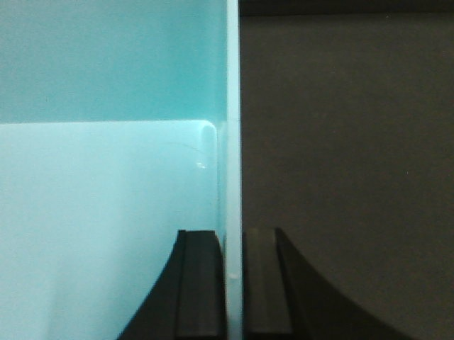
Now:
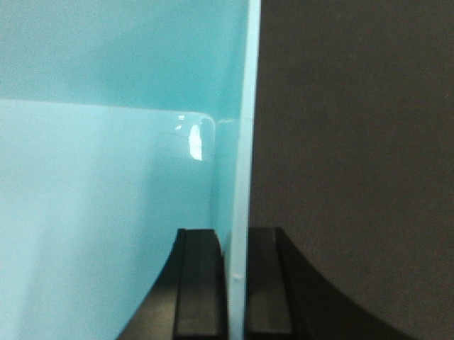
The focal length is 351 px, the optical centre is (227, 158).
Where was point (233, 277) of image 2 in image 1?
moved
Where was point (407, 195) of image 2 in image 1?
[379, 264]
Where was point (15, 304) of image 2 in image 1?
out of view
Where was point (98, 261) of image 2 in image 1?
hidden
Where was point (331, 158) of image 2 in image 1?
[313, 236]
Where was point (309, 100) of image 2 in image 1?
[292, 189]
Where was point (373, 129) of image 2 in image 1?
[346, 210]
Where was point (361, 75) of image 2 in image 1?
[333, 166]
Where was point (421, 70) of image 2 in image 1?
[382, 159]
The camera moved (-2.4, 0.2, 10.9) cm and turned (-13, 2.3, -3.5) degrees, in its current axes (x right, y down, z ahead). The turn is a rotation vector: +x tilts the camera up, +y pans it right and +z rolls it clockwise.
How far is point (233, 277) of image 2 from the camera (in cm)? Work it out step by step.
In image 1: it moved, so can't triangulate
Depth by eye ≈ 8.7 cm
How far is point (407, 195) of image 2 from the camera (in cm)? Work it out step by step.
In image 1: (379, 264)
Lens distortion: small
Corrected for the turn = (379, 264) rotated by (13, -2.3, 3.5) degrees = (352, 188)
Parallax in x = 352 - 407 = -55 px
Pixels from centre = 352 - 227 = 125 px
Depth = (focal length · move right - pixels from centre · move ahead) / parallax = (351 · (-2.4) - 125 · 10.9) / (-55) = (-842.4 - 1362.5) / (-55) = -2204.9 / (-55) = 40.1 cm
